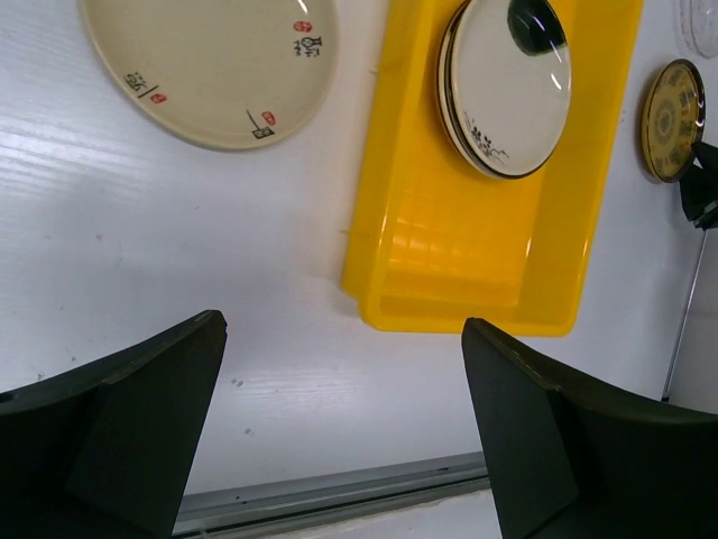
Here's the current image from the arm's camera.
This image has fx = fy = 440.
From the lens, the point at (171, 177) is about 27.1 centimetres away.
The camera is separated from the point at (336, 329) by 35.3 centimetres.
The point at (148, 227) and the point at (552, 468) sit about 25.9 centimetres from each other.
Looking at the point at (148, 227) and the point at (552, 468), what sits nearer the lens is the point at (552, 468).
